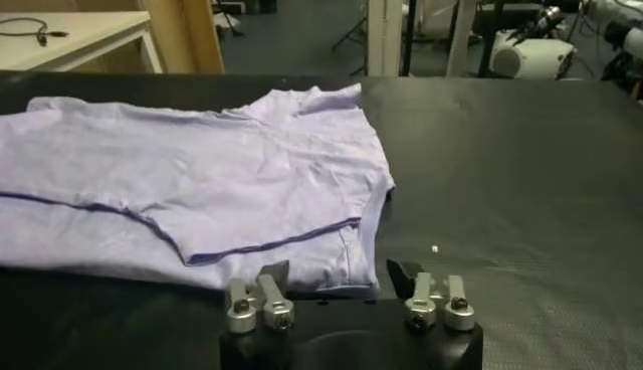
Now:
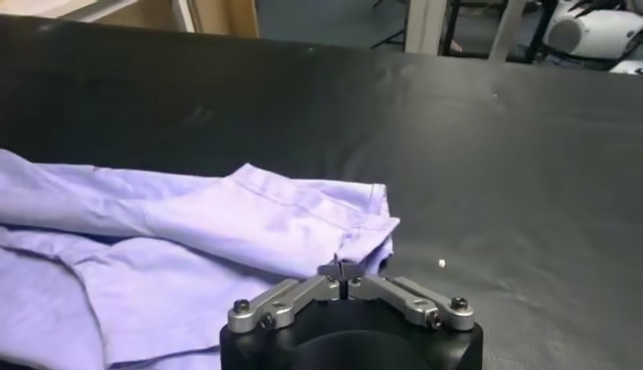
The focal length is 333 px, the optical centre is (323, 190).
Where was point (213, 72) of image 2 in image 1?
[193, 105]
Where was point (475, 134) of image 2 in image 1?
[445, 137]
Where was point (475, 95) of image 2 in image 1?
[440, 106]
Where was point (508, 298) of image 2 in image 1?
[499, 271]
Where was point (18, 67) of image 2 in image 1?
out of view
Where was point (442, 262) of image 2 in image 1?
[435, 248]
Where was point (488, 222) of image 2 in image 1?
[470, 209]
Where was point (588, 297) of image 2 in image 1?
[567, 261]
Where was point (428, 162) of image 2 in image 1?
[407, 164]
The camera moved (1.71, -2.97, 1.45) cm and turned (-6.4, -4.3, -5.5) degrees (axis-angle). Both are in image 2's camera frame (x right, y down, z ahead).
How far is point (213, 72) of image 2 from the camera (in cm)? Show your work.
Same point in image 1: (193, 105)
Lens distortion: small
Without the rotation = (193, 105) rotated by (6.4, 4.3, 5.5) degrees = (227, 56)
Disparity in y = 56 − 72 = -16 px
Pixels from centre = 56 − 190 = -134 px
Depth = (focal length × move down − pixels from centre × move ahead) ÷ disparity = (333 × (-2.97) − (-134) × 1.45) ÷ (-16) = (-989.01 − (-194.3)) ÷ (-16) = -794.71 ÷ (-16) = 49.7 cm
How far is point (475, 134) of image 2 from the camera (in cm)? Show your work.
Same point in image 1: (445, 137)
Lens distortion: small
Without the rotation = (445, 137) rotated by (6.4, 4.3, 5.5) degrees = (484, 110)
Disparity in y = 110 − 134 = -24 px
Pixels from centre = 110 − 190 = -80 px
Depth = (focal length × move down − pixels from centre × move ahead) ÷ disparity = (333 × (-2.97) − (-80) × 1.45) ÷ (-24) = (-989.01 − (-116)) ÷ (-24) = -873.01 ÷ (-24) = 36.4 cm
